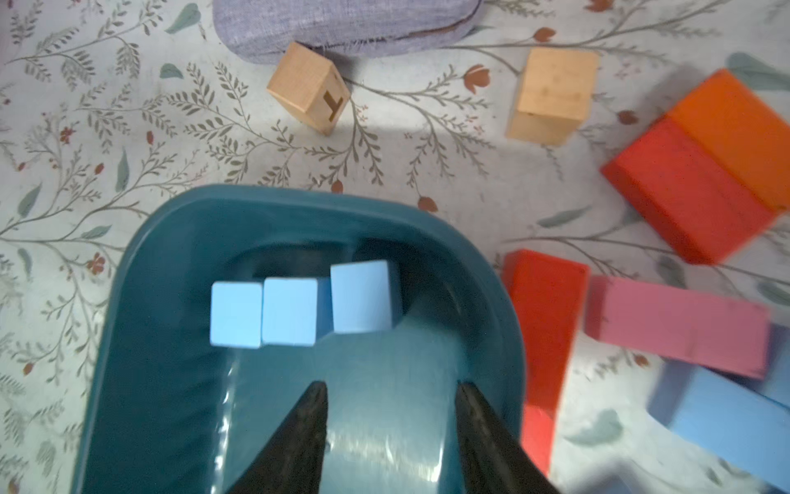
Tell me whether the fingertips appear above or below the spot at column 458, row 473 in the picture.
Above.
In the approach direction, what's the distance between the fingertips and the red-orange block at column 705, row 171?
62 millimeters.
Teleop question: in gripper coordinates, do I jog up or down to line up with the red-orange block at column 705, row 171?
Up.
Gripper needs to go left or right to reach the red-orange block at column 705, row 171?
Right.
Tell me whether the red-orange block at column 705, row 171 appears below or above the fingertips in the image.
Above.
